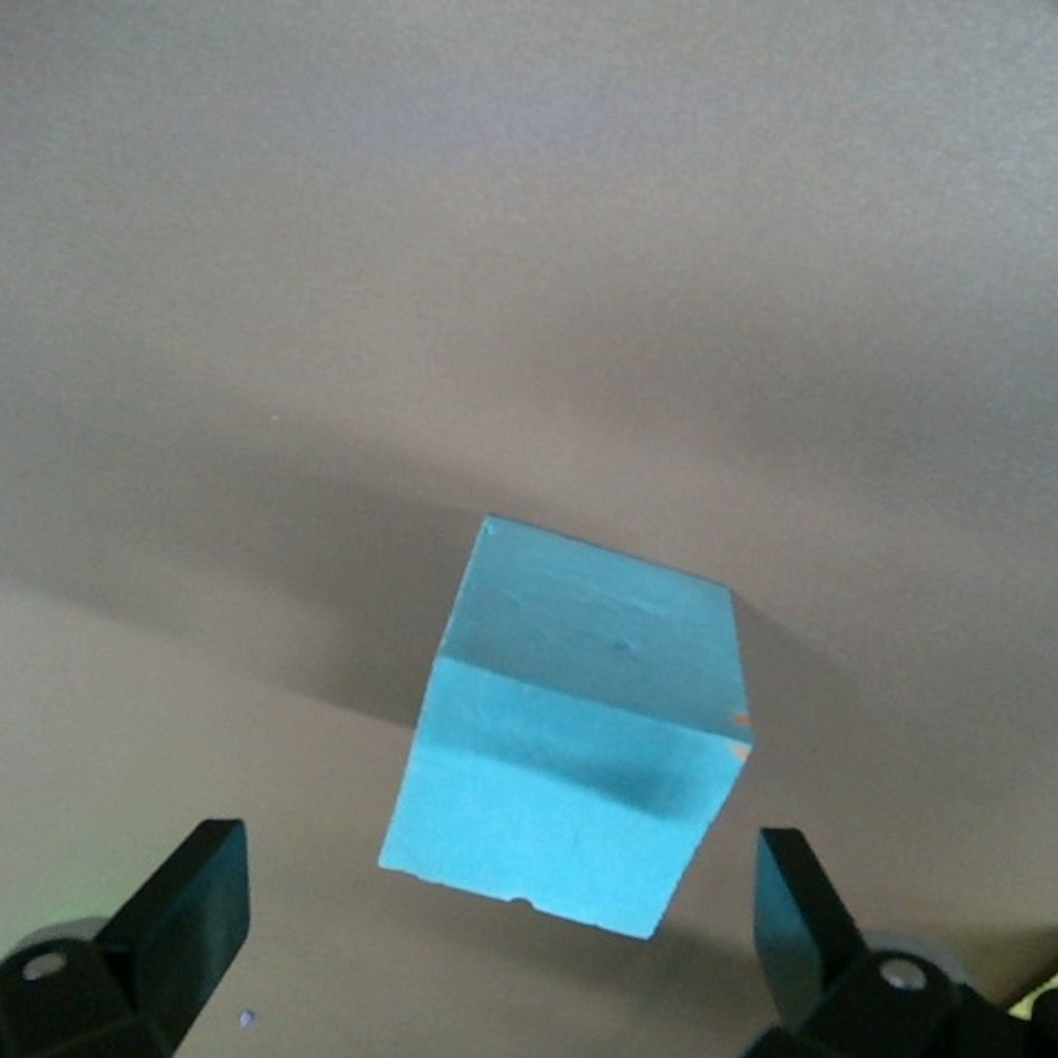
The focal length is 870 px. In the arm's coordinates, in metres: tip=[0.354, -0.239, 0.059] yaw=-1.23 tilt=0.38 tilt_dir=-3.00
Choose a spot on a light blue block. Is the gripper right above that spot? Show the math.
Light blue block: pixel (582, 740)
Going straight down, the gripper lands at: (509, 828)
Gap right in the picture ≈ 0.015 m
Gap up in the picture ≈ 0.023 m
Picture right, in the arm's axes = (cos(yaw), sin(yaw)) = (cos(-1.23), sin(-1.23)) = (0.334, -0.942)
Picture up, in the arm's axes = (-sin(yaw), cos(yaw)) = (0.942, 0.334)
Move = gap right × picture right + gap up × picture up = 0.015 × (0.334, -0.942) + 0.023 × (0.942, 0.334) = (0.027, -0.006) m
Target = tip + move = (0.354, -0.239) + (0.027, -0.006) = (0.381, -0.245) m
Distance to move = √(0.027² + (-0.006)²) = 0.028 m
Lined up (within 0.02 m)? 0.028 ≥ 0.02, so no
